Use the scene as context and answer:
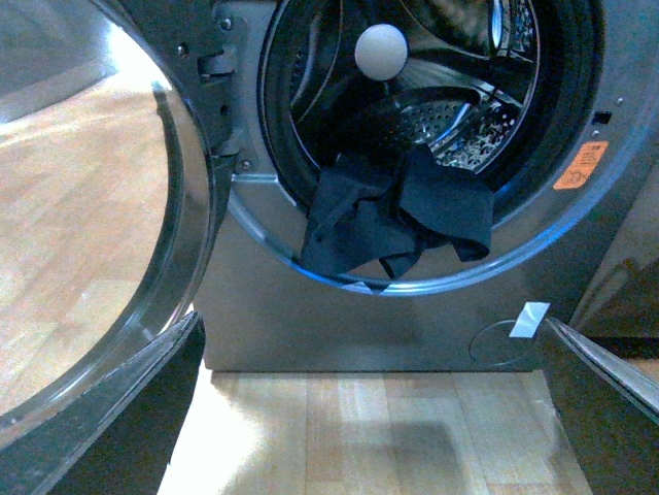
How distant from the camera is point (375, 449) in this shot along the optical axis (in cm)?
62.0

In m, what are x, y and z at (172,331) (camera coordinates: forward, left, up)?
(0.089, 0.034, -0.017)

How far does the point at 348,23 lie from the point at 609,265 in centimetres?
60.3

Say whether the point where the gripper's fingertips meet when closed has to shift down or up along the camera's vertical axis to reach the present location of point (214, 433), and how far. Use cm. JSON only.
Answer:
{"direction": "down", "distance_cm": 25.8}

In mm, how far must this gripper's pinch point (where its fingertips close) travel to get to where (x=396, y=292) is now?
496

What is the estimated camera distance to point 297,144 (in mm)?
509

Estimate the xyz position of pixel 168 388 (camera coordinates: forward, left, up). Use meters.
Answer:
(0.082, 0.032, -0.027)

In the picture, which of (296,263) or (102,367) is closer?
(102,367)

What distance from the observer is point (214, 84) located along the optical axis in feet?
1.251

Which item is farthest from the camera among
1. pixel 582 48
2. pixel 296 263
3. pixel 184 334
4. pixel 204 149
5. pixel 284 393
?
pixel 284 393

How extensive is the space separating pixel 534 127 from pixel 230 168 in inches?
14.59

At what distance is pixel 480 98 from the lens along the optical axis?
867 mm

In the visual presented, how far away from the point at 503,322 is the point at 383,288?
20.8 centimetres

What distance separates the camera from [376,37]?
763mm

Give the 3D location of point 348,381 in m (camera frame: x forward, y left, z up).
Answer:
(0.715, -0.033, -0.222)

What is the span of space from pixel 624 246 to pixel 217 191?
0.569 metres

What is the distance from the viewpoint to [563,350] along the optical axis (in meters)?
0.089

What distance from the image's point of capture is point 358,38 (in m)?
0.772

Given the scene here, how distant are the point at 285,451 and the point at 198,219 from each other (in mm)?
417

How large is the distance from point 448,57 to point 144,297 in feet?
2.422

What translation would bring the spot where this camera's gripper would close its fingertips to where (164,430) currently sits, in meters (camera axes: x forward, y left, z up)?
(-0.020, 0.044, -0.017)

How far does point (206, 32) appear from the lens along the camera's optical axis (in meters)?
0.359

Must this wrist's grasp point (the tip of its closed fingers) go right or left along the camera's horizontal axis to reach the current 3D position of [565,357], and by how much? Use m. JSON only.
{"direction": "right", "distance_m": 0.041}

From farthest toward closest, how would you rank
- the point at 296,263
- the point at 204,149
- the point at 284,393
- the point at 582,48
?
the point at 284,393 > the point at 296,263 > the point at 582,48 > the point at 204,149

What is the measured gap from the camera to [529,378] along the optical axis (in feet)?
2.406

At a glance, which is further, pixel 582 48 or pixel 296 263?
pixel 296 263

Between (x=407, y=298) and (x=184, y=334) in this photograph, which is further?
(x=407, y=298)
